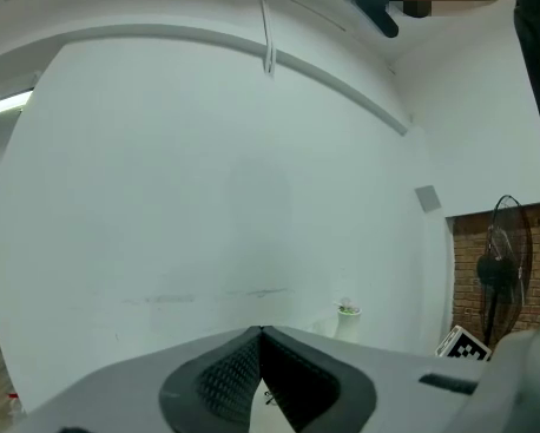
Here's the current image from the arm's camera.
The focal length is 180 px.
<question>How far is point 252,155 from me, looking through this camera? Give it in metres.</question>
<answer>0.627 metres</answer>
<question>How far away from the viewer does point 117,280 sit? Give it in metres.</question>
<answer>0.372 metres</answer>
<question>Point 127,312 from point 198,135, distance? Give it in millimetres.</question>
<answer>591 millimetres</answer>
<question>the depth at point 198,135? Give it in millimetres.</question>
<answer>555 millimetres</answer>
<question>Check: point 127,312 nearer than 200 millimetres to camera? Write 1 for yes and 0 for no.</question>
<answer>0</answer>
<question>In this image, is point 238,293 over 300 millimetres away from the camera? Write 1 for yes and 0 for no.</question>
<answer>1</answer>
